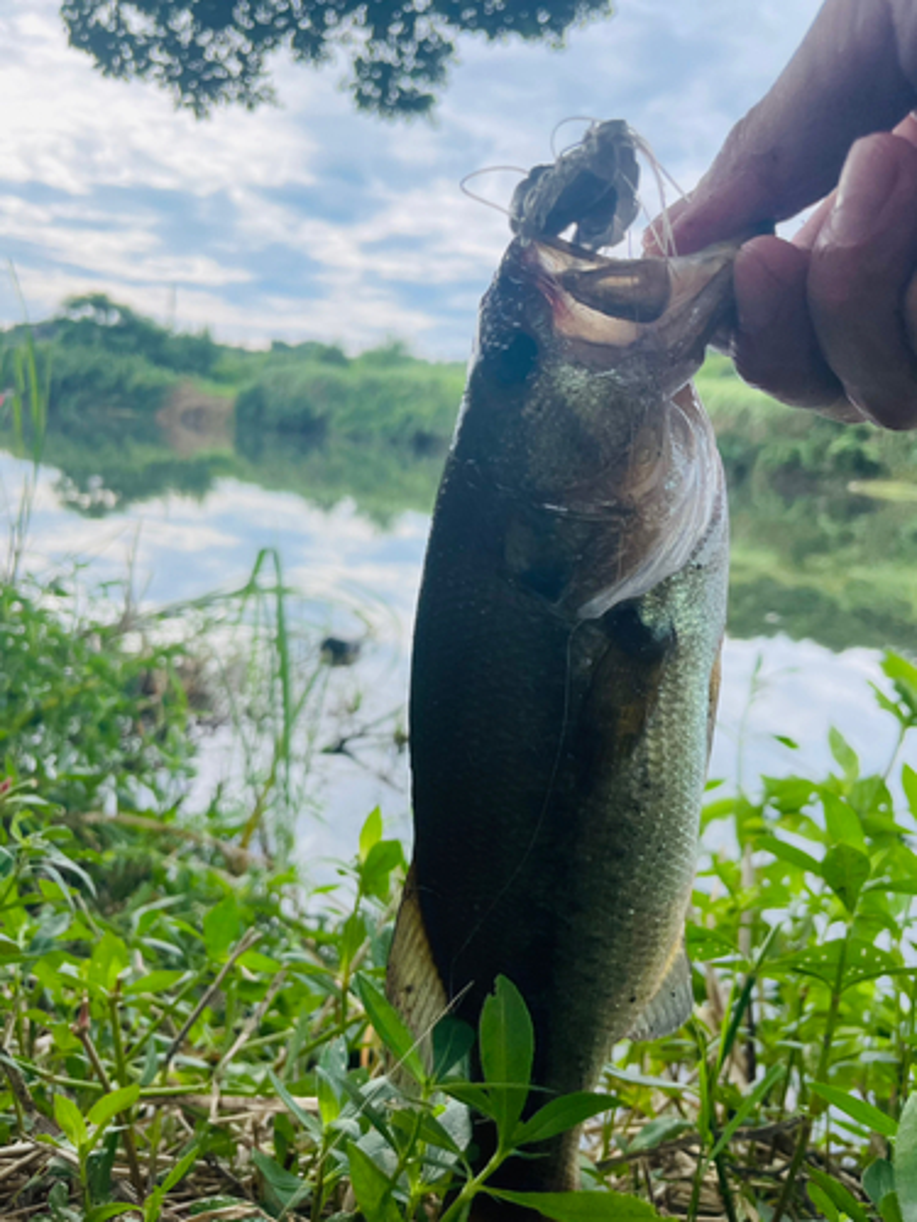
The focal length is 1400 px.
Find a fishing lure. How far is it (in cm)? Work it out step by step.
Position in the image: (583, 189)
Opposite edges: (519, 235), (641, 145)
Apparent size = √((641 - 519)² + (235 - 145)²) = 152 px
Real size ≈ 4.0 cm
Distance from the camera = focal length · real size / apparent size = 1400 · 4.0 / 152 = 36.8 cm
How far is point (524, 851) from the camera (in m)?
0.34
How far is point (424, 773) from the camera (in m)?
0.34
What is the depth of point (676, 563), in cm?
36.0
